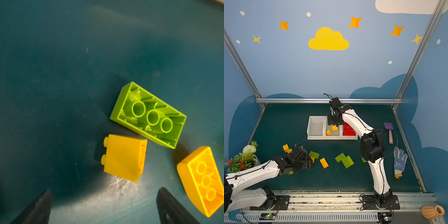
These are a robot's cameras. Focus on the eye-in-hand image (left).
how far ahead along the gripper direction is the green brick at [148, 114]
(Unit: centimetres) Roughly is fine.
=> 4
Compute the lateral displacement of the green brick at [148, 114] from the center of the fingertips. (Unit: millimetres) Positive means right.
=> +45
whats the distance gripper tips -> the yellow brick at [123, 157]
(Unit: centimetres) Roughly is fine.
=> 3
